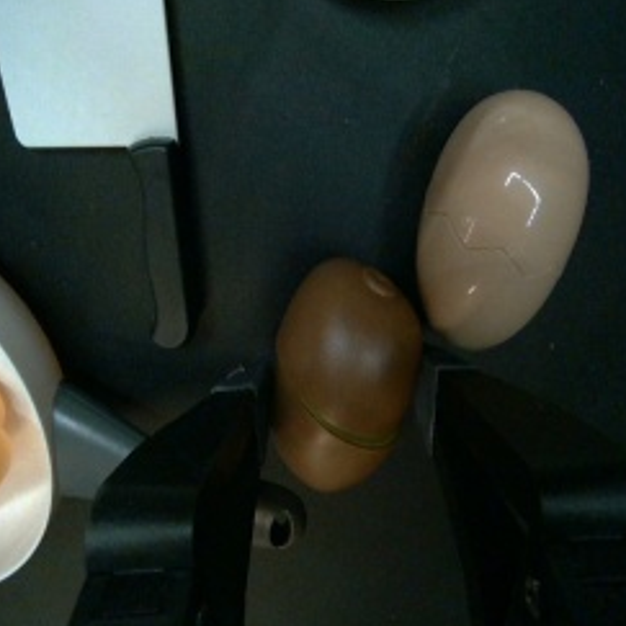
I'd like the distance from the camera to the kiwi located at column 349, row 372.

0.111 m.

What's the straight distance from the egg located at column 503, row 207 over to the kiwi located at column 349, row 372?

0.049 m.

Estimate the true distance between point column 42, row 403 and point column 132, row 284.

0.041 m.

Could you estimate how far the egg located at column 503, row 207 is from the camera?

0.094 m.

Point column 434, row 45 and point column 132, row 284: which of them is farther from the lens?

Point column 132, row 284.

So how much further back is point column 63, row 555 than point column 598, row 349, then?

0.037 m.

